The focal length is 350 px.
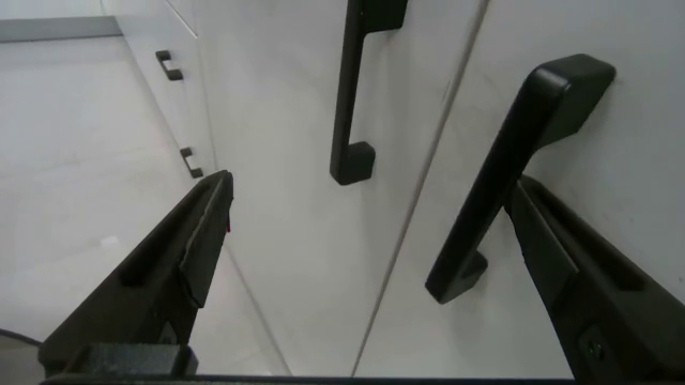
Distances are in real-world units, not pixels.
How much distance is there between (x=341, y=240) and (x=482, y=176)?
5.98 inches

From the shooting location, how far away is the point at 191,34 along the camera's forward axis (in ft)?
1.619

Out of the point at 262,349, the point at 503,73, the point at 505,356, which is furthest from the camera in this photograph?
the point at 262,349

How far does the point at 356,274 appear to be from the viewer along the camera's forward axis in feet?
0.803

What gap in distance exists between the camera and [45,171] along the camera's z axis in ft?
3.335

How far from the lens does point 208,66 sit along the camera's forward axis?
45.4 cm

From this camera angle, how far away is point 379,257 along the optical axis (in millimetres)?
211

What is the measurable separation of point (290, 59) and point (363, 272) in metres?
0.153

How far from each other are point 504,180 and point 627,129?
0.107 feet

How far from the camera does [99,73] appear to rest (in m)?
1.456

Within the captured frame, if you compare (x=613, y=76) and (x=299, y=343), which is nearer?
(x=613, y=76)

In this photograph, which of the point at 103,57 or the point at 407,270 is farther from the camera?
the point at 103,57

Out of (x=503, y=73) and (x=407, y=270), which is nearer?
(x=503, y=73)

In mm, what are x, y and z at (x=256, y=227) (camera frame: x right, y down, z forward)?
(-113, 49, 467)

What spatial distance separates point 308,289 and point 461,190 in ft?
0.789

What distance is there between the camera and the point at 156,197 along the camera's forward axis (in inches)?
38.36

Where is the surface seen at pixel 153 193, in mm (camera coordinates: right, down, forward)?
(-528, 8, 983)

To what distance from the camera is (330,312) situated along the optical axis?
0.314m

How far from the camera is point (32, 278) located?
772 millimetres

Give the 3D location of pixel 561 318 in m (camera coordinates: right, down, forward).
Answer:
(0.058, 0.034, 0.092)

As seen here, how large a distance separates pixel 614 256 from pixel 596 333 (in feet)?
0.061

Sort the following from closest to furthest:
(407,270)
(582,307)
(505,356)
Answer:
1. (582,307)
2. (505,356)
3. (407,270)

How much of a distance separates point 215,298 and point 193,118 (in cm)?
39.9
